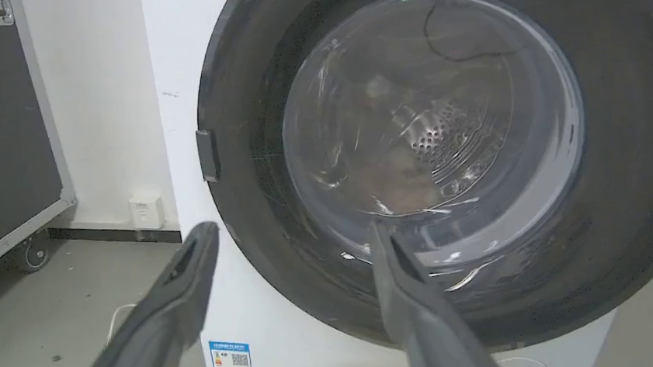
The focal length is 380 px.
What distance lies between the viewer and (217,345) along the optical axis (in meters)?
0.591

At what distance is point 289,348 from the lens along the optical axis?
582 mm

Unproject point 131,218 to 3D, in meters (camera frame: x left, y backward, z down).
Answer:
(0.618, -1.159, 0.111)

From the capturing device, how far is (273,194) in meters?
0.471

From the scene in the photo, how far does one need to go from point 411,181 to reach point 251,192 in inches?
8.27

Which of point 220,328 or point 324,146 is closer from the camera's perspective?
point 324,146

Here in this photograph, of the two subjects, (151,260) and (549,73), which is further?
(151,260)

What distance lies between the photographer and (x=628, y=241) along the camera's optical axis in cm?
39.9

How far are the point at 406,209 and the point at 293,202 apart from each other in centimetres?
15.5

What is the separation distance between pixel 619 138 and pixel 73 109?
1.209m

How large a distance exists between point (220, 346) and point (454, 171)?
1.470 feet

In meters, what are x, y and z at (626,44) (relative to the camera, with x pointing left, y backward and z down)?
(-0.273, -0.362, -0.126)

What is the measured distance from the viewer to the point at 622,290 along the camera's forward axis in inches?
15.36

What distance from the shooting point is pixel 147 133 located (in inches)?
41.43

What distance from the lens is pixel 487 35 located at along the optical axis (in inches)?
16.39

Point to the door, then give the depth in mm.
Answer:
(432, 116), 475 mm

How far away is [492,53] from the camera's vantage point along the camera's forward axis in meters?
0.431

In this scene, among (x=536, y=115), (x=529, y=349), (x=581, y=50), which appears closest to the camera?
(x=581, y=50)
